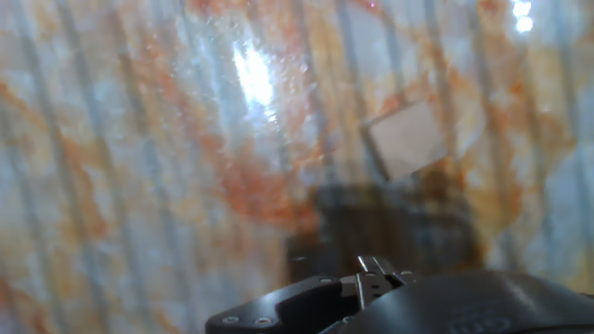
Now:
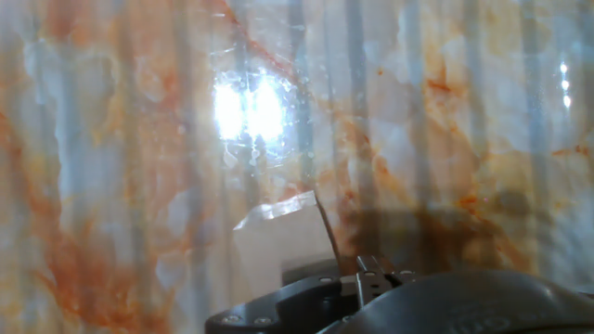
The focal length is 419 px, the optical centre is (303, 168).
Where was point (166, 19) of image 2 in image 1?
out of view
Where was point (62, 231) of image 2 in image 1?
[229, 155]
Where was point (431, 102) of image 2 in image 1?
[484, 17]
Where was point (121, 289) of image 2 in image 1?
[278, 190]
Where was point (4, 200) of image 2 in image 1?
[181, 140]
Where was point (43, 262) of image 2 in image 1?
[218, 180]
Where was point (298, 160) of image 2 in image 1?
[392, 75]
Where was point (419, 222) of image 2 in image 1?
[486, 107]
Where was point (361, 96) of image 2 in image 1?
[433, 19]
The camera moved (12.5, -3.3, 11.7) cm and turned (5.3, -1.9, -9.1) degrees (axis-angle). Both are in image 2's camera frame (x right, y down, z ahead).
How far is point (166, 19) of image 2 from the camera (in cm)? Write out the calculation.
In image 1: out of view, so can't triangulate
Estimated depth ≈ 32.9 cm
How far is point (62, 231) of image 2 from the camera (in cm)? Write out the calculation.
In image 1: (229, 155)
Lens distortion: small
Without the rotation = (229, 155) rotated by (-5.3, 1.9, 9.1) degrees = (243, 183)
Shift in x = 243 - 62 = 181 px
Pixels from centre = 243 - 303 = -60 px
Depth = (focal length · move right - pixels from centre · move ahead) / shift = (419 · 12.5 - (-60) · 11.7) / 181 = (5237.5 - (-702)) / 181 = 5939.5 / 181 = 32.8 cm
